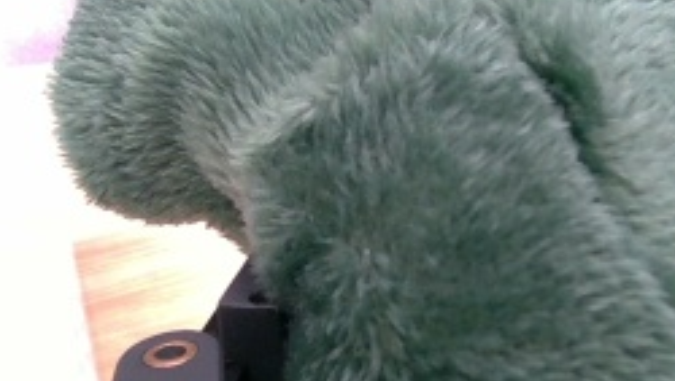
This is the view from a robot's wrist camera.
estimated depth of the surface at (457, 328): 6.2 centimeters
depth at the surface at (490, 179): 6.3 centimeters
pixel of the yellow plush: yellow plush not visible
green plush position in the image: (500, 241)
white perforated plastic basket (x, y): no white perforated plastic basket in this image
